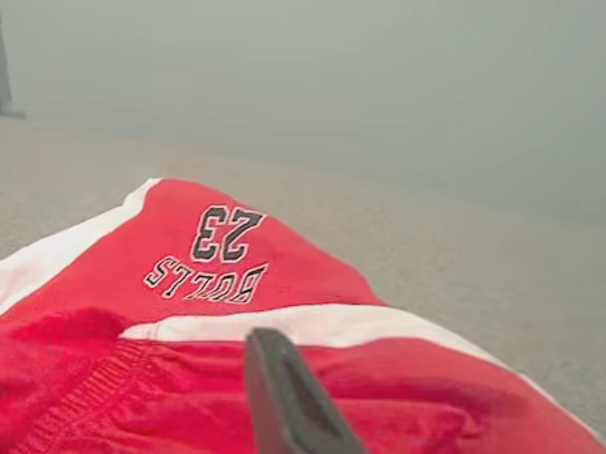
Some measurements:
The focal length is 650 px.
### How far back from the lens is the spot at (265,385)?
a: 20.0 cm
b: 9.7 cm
b

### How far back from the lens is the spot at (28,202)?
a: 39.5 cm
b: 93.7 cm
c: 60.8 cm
a

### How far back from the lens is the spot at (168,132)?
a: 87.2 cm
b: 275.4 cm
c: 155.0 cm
a

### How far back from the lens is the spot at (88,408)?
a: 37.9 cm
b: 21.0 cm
b

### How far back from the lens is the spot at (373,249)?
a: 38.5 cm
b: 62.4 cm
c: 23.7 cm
a

